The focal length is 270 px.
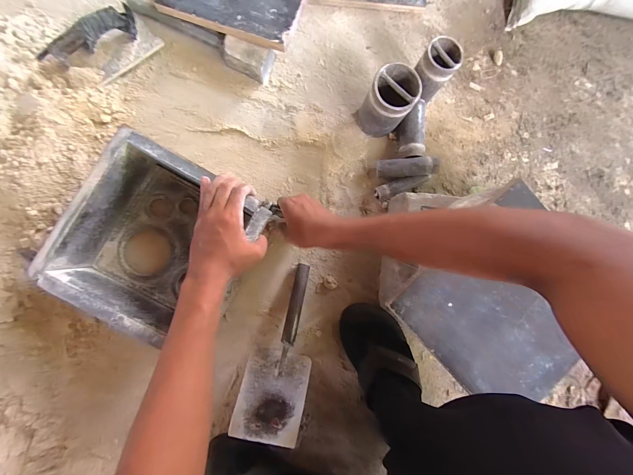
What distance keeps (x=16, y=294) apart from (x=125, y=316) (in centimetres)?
23.6

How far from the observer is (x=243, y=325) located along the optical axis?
48.3 centimetres

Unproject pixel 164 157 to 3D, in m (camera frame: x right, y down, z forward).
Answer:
(-0.213, -0.112, 0.380)

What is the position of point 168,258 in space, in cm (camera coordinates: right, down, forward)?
(-25.4, 3.6, 46.8)

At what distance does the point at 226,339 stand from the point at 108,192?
29.6 cm

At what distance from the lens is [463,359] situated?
0.352 meters

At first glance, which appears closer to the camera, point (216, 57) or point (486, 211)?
point (486, 211)

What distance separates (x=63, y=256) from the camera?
1.231 feet

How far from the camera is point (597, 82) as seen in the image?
1.851 feet

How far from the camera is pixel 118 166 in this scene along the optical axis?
1.264 ft

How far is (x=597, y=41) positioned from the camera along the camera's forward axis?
565mm

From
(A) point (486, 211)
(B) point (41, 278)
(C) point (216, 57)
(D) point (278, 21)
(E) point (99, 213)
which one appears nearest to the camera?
(A) point (486, 211)

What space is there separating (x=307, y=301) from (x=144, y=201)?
328 millimetres

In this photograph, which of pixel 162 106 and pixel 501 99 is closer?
pixel 162 106

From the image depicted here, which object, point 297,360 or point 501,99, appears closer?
point 297,360

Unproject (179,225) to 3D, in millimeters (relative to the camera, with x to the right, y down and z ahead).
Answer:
(-236, -20, 469)

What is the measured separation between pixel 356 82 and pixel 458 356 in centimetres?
49.2

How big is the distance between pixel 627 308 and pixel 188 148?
22.13 inches

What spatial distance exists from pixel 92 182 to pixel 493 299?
1.825 ft

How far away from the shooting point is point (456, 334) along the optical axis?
350mm

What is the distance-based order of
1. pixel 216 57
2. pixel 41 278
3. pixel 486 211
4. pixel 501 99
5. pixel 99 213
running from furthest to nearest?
pixel 501 99
pixel 216 57
pixel 99 213
pixel 41 278
pixel 486 211

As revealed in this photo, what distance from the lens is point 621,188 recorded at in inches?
22.03

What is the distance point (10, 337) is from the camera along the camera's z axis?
0.422m
